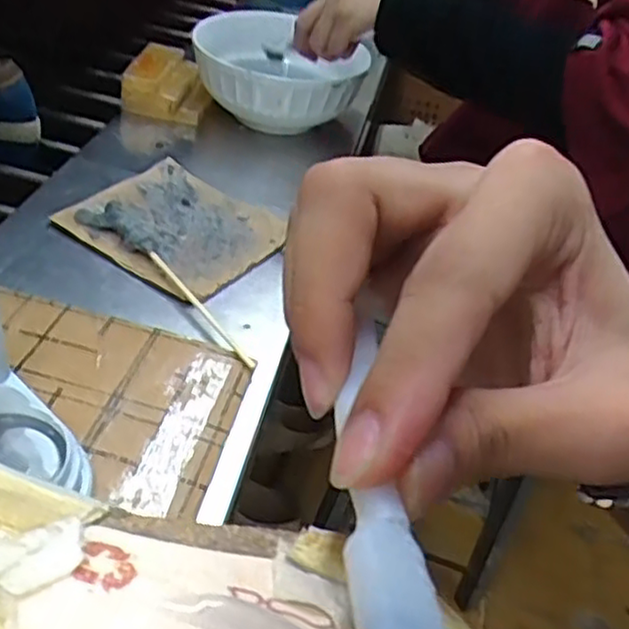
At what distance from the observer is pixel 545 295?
0.169 metres

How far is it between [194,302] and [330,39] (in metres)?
0.293

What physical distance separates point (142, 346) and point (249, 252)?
145 millimetres

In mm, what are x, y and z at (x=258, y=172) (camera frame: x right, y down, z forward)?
(-60, -151, 748)

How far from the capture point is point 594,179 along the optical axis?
0.583 meters

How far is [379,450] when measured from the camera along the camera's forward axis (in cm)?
11.9

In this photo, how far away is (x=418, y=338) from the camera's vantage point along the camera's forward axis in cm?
12.9

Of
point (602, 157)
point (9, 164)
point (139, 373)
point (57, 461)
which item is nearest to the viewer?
point (57, 461)

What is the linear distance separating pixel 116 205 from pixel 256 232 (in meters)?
0.111

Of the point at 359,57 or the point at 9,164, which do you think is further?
the point at 359,57

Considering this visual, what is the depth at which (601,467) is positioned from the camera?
0.475ft

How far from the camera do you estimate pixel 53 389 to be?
403 mm

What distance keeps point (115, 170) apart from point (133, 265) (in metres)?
0.140

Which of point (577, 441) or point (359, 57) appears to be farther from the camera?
point (359, 57)

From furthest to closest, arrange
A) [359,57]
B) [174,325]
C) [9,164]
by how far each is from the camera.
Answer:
[359,57] → [9,164] → [174,325]

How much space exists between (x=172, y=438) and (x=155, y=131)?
0.402 m

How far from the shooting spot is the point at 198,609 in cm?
10.3

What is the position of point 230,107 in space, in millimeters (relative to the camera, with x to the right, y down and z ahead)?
(-83, -205, 694)

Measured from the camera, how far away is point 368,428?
122 millimetres

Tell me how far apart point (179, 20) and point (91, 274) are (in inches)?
26.80

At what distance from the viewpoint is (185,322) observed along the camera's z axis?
48.5cm

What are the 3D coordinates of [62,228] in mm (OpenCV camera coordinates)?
(-193, -66, 534)

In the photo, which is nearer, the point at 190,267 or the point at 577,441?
the point at 577,441
